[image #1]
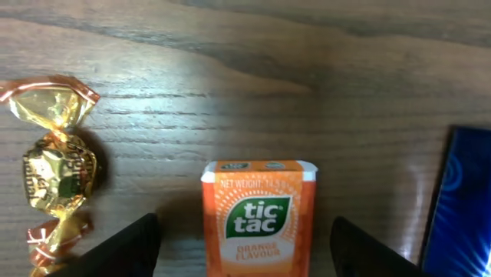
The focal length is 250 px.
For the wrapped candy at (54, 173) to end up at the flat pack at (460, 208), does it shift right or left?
Right.

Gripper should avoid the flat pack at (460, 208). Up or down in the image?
Down.

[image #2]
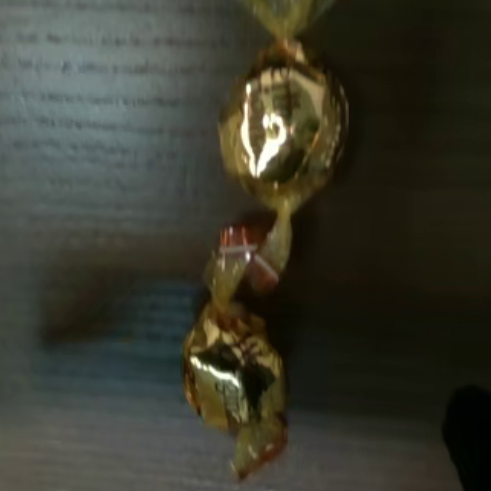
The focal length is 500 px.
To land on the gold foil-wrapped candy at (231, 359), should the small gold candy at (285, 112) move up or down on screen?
Down.

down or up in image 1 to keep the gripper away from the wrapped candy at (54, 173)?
Down.

